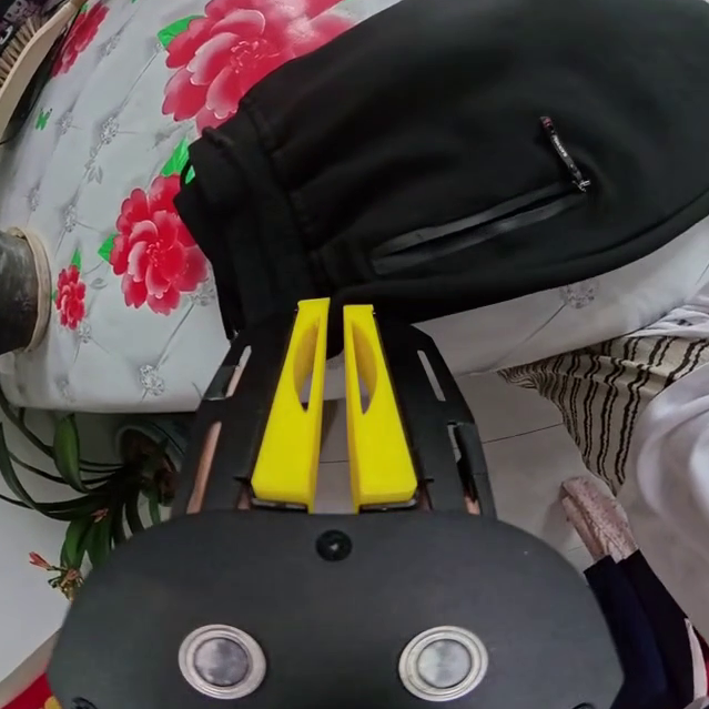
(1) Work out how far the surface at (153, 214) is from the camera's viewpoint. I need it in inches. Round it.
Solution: 9 inches, roughly.
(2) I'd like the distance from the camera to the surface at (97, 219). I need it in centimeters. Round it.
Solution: The depth is 25 centimeters.
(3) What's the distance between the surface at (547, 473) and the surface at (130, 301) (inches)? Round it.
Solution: Estimated: 58 inches.
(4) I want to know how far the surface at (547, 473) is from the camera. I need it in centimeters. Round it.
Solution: 114 centimeters, roughly.
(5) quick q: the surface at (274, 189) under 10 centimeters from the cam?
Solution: No.
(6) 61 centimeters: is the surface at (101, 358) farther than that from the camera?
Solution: No.
